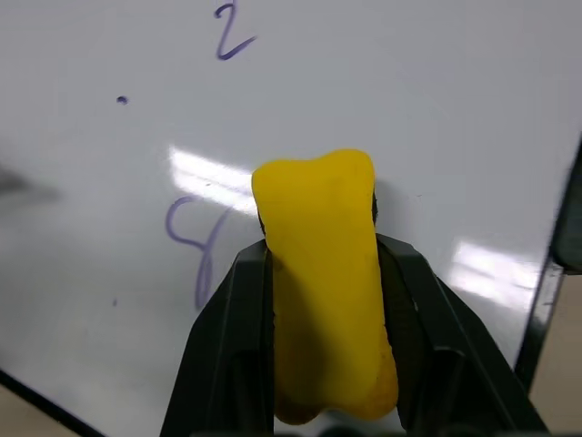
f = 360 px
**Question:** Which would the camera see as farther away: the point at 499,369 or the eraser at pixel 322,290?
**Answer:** The eraser at pixel 322,290

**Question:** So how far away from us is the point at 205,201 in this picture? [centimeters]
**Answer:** About 13.5 cm

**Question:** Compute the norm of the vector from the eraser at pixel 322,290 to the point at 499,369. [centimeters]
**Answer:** About 3.9 cm

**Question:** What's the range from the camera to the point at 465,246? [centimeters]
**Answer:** About 10.9 cm

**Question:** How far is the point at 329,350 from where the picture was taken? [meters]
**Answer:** About 0.085 m

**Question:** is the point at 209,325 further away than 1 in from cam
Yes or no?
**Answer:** Yes

